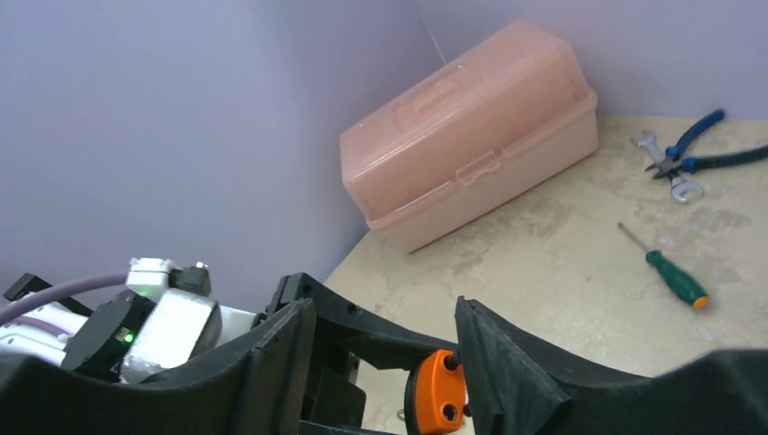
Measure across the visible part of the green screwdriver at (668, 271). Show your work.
Actual size ~ 15.6 cm
Opposite edges: (618, 226), (706, 305)
Size in pixels = sqrt((706 - 618)**2 + (305 - 226)**2) = 118 px
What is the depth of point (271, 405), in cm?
7.8
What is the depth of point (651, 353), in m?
0.440
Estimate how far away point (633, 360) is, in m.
0.446
